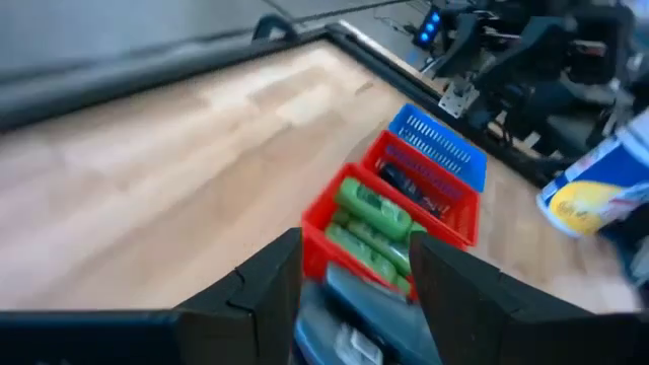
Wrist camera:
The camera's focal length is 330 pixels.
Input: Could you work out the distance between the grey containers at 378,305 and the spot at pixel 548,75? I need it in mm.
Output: 271mm.
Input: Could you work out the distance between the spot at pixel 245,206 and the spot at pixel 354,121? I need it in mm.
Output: 298mm.
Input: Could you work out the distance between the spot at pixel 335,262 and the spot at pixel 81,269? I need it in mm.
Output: 201mm.
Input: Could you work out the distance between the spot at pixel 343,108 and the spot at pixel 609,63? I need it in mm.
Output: 390mm.
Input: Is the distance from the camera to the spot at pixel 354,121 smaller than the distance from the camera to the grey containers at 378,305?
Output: No.
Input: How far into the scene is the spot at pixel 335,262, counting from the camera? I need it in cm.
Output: 27.7cm.
